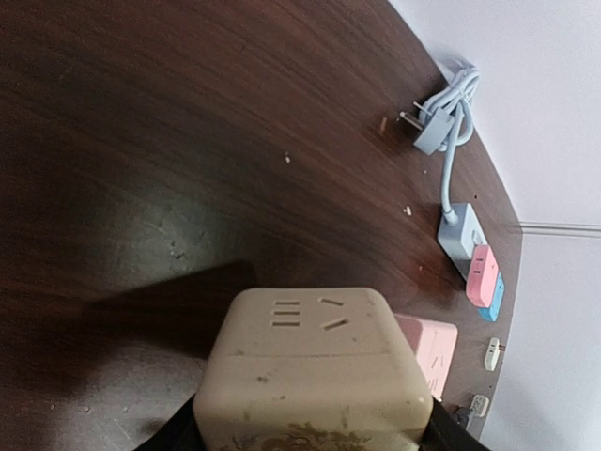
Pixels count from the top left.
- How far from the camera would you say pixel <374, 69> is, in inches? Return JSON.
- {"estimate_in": 8.0}
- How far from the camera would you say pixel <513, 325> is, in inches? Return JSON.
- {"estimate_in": 30.2}
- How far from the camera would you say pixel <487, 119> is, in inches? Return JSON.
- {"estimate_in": 15.3}
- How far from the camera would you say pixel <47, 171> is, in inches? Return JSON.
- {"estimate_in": 3.1}
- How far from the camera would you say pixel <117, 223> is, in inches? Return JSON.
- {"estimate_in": 3.9}
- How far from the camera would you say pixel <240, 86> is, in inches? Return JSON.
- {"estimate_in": 5.1}
